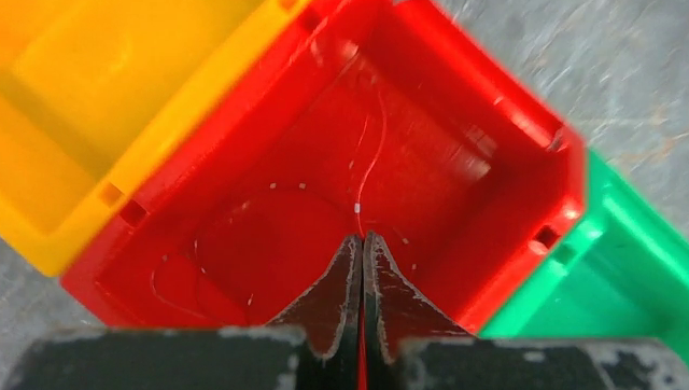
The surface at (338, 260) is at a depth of 12.1 cm.
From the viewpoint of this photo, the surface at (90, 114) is 23.5 cm away.
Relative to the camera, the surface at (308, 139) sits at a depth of 23.6 cm.
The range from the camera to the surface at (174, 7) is 23.4 cm.
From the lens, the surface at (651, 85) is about 23.9 cm away.
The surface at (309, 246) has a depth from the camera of 23.8 cm.
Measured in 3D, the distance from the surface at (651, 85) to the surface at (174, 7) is 25.3 cm.
